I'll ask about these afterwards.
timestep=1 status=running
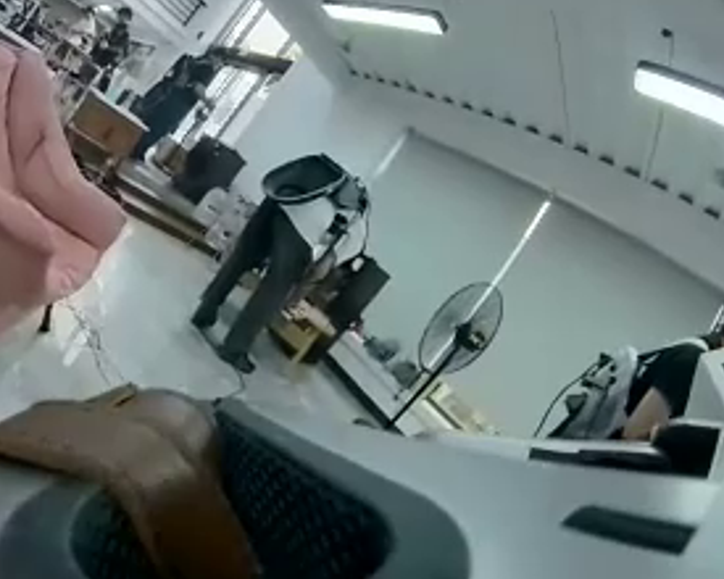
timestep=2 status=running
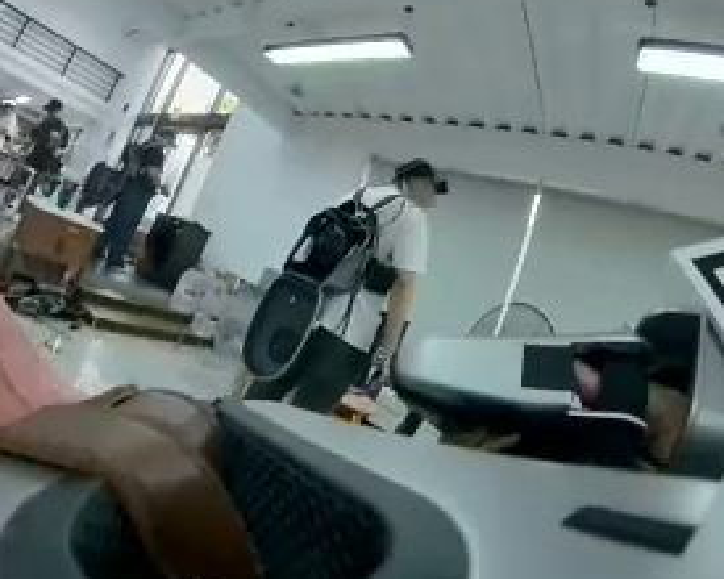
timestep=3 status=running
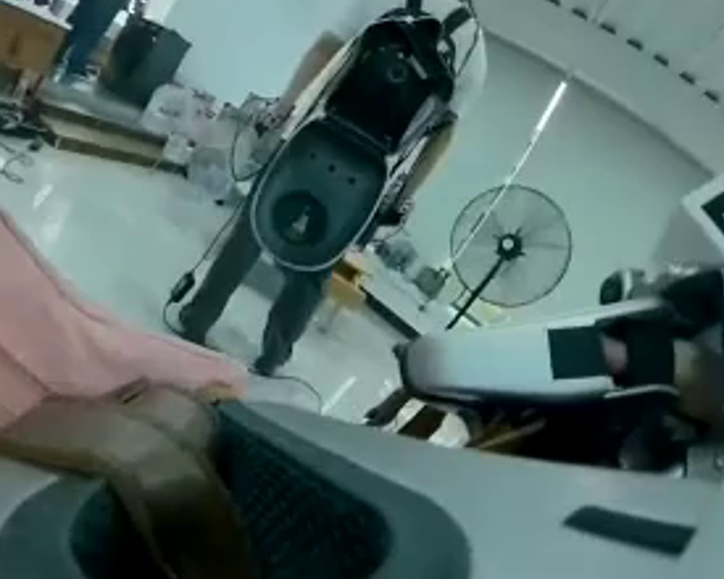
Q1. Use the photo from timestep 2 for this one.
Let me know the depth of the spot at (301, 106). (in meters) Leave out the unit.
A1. 4.28

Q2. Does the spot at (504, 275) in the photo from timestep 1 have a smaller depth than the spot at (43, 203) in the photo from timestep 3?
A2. no

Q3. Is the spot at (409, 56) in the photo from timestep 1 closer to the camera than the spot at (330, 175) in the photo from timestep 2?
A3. yes

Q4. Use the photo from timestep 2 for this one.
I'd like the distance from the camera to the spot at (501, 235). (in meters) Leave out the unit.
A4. 3.68

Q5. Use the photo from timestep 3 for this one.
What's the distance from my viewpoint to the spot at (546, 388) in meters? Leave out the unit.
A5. 0.15

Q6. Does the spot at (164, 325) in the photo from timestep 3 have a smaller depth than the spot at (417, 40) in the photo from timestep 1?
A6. yes

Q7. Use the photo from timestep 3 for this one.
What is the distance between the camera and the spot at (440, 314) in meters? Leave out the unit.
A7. 3.34

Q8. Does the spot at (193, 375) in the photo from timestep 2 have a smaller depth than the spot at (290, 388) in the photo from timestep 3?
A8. no

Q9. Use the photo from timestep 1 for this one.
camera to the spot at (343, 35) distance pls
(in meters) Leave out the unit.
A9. 3.87

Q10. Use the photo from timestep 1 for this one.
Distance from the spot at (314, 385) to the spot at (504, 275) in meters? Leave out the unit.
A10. 1.94

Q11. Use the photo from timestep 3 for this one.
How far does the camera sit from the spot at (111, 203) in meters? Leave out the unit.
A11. 1.85

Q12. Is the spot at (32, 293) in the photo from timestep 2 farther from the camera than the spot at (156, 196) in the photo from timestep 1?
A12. no

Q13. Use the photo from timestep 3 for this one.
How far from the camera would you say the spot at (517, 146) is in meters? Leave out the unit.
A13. 3.27

